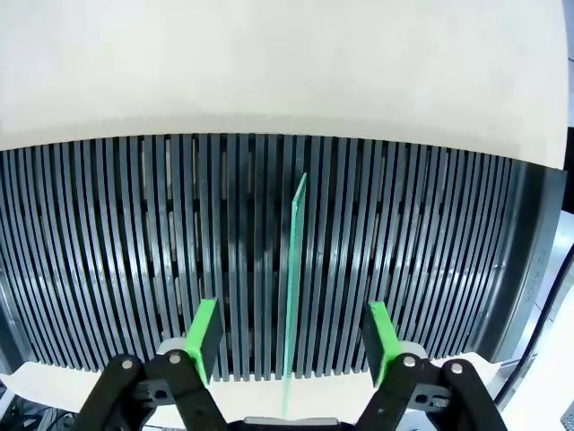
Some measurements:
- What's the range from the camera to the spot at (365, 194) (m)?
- 0.190 meters
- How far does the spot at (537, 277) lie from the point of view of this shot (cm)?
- 20.6 centimeters
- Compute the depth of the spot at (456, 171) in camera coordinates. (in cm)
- 19.5 centimeters
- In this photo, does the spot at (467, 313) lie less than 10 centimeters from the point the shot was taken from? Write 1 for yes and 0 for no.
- 0
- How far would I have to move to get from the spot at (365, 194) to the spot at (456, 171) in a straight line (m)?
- 0.070 meters
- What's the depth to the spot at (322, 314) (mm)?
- 216 millimeters
